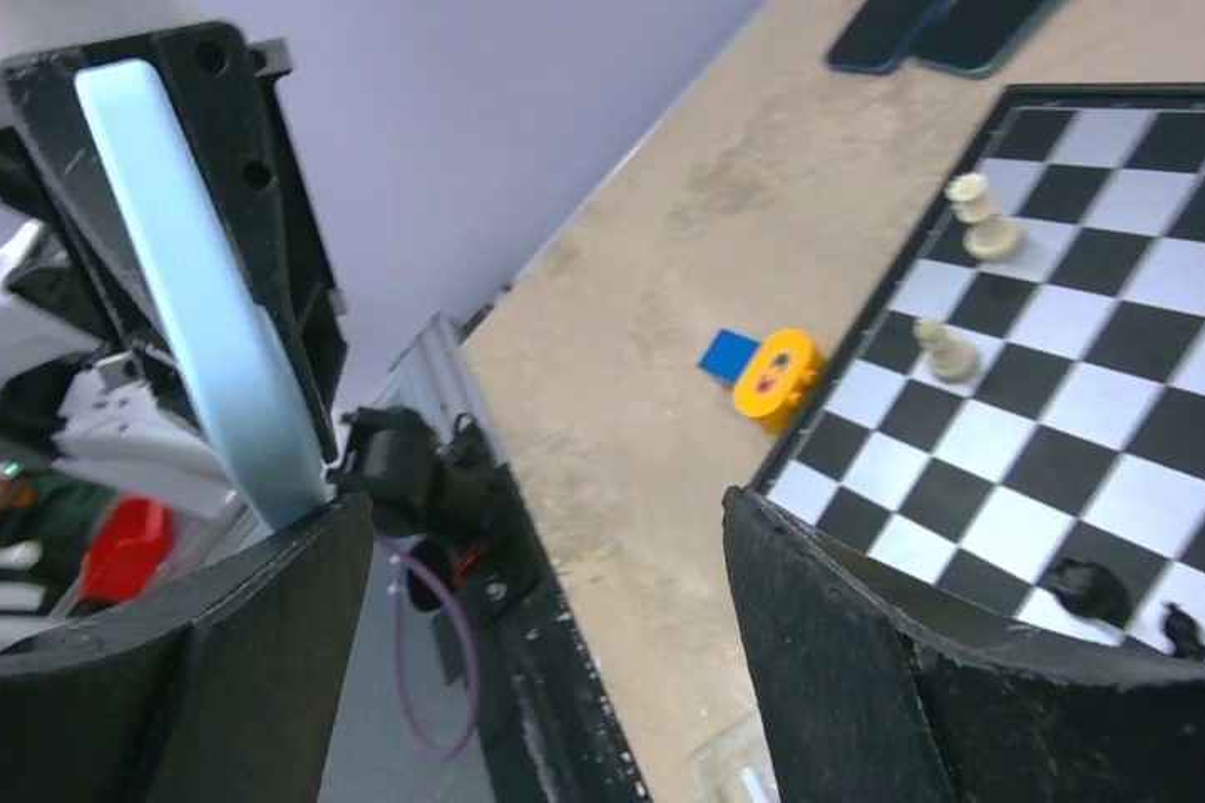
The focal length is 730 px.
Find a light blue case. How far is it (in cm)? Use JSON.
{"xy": [235, 368], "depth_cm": 9.9}
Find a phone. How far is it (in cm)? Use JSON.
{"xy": [871, 49], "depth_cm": 55.0}
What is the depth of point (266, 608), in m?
0.10
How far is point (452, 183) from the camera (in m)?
0.76
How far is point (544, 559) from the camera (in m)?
0.57
